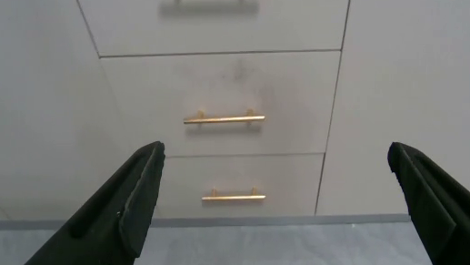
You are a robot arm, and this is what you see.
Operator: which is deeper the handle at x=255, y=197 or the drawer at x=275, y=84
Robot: the handle
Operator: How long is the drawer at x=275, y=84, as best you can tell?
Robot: about 15.4 in
